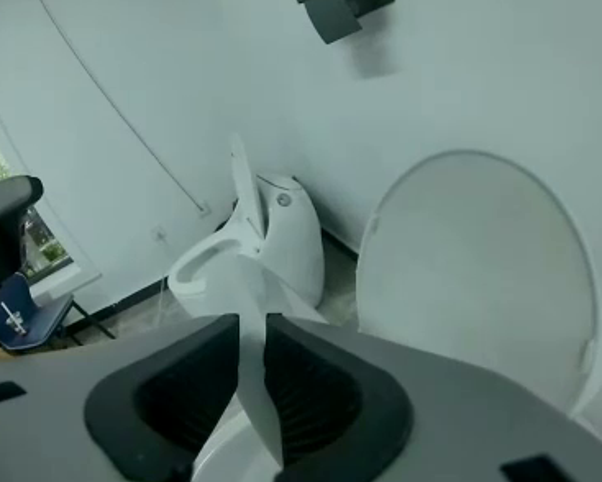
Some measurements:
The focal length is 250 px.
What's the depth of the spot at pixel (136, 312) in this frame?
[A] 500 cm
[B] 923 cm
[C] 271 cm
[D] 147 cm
D

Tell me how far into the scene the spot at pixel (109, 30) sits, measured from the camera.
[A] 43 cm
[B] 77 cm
B

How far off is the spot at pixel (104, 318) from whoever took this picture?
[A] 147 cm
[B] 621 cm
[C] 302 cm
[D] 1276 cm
A

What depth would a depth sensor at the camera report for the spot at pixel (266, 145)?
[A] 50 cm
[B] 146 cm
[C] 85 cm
B

